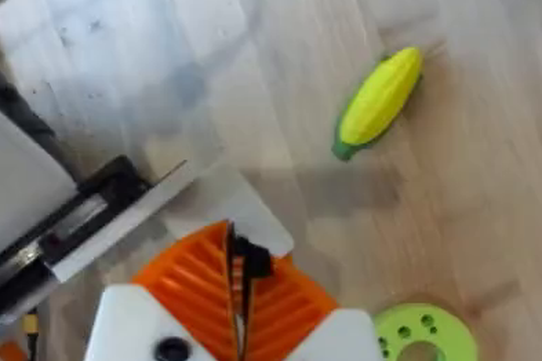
How wide does the hand have to open to take the yellow vegetable (centimeters)? Return JSON.
=> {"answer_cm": 3}
Estimate the true distance between the yellow vegetable @ (379, 99) and the small black screw @ (248, 263). Use centimeters. Return JSON.
=> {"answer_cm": 22}
I need the length of the yellow vegetable. Use centimeters. Return JSON.
=> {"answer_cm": 9}
Who is nearer to the camera, the small black screw or the yellow vegetable? Return JSON.
=> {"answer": "small black screw"}
